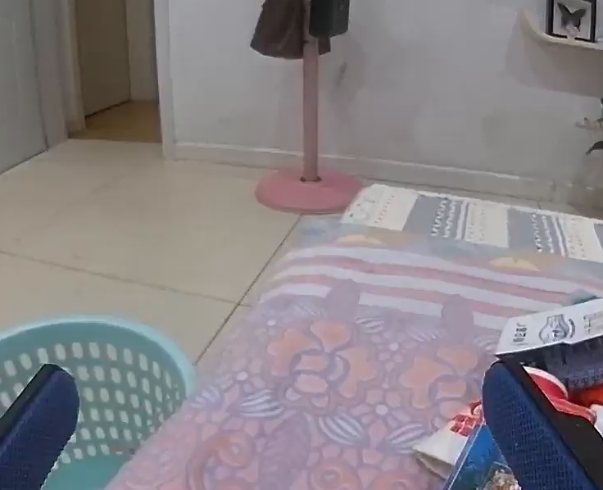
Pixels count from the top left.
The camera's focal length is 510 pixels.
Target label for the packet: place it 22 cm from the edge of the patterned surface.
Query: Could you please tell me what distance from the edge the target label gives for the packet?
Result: The target label gives 22 cm from the edge.
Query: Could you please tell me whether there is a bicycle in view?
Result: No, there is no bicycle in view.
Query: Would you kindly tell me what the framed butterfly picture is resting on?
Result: The framed butterfly picture is on the white shelf on the wall.
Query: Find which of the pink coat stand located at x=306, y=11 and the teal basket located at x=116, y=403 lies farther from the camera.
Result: pink coat stand
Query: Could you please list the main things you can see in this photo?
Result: I can see a basket, a stand with dark items hanging on it, a bed-like surface with a patterned cover, some packets, a wall shelf with a framed butterfly, and a doorway.
